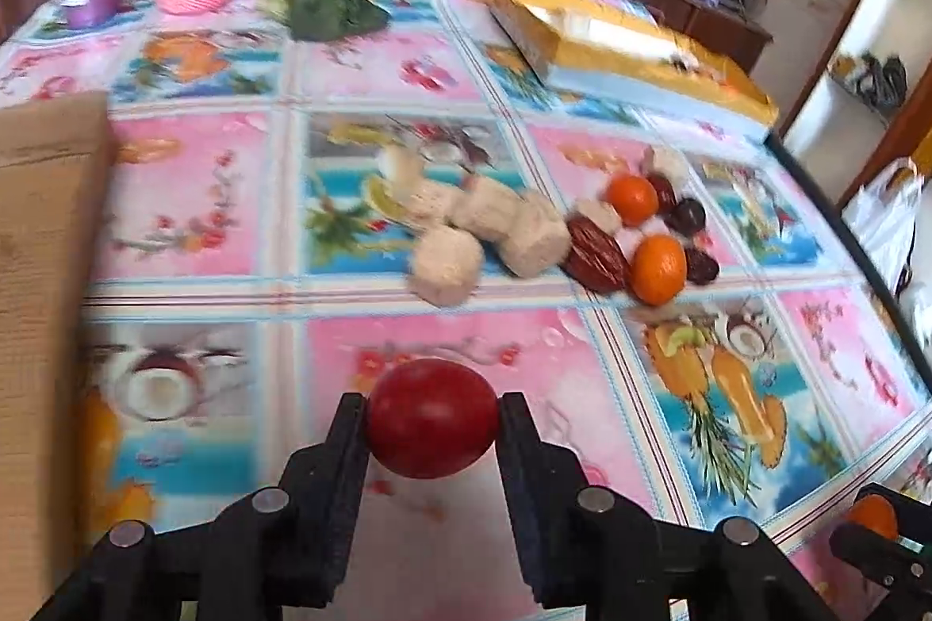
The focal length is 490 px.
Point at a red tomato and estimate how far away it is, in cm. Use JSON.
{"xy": [433, 412], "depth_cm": 10.5}
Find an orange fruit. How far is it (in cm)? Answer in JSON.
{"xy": [657, 272], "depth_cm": 21.7}
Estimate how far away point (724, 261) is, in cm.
27.7
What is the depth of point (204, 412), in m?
0.16
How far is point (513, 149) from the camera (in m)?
0.30
